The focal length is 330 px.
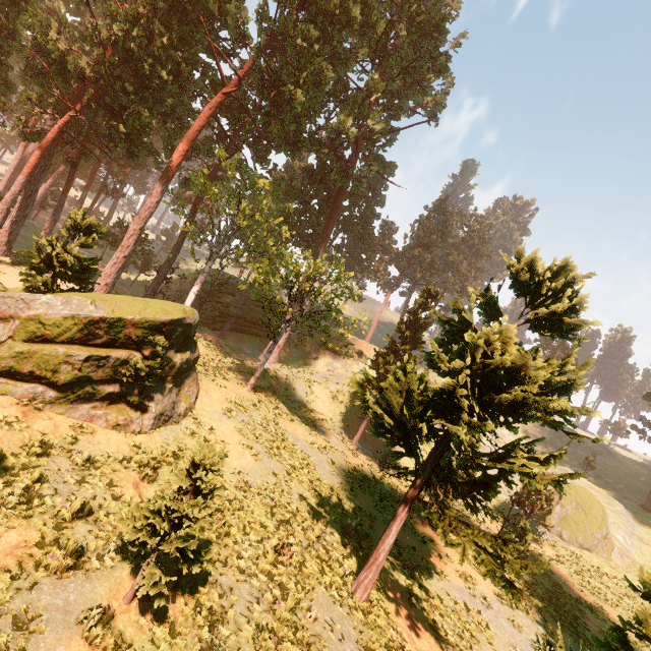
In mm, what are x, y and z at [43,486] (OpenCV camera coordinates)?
(-7276, 4156, 8391)

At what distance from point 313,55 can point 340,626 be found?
36.4 metres

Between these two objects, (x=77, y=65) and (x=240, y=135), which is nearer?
(x=77, y=65)

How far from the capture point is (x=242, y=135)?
3447 cm

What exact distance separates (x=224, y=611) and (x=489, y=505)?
3217cm

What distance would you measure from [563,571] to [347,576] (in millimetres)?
24429

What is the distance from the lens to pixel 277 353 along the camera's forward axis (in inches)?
1347

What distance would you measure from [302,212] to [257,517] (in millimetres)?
38948

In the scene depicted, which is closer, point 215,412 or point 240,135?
point 215,412

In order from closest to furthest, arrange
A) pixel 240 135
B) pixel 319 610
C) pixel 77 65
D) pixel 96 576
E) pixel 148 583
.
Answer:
pixel 148 583 < pixel 96 576 < pixel 319 610 < pixel 77 65 < pixel 240 135

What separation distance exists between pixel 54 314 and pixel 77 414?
3.62 meters

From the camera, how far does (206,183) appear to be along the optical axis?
25891 mm

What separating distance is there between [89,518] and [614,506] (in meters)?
50.3

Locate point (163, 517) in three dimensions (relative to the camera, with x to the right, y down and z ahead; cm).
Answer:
(-331, 391, 664)

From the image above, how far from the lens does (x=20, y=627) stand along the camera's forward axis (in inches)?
216

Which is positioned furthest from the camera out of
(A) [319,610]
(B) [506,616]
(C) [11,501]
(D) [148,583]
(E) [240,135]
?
(E) [240,135]

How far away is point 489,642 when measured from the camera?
13867 mm

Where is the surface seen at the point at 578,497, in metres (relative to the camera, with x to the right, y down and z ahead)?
(24.33, 16.59, 31.33)

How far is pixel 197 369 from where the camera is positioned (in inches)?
783

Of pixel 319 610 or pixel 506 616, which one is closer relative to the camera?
pixel 319 610

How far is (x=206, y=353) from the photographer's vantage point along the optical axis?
92.8ft

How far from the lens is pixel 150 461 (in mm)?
11125

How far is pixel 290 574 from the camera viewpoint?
32.9ft
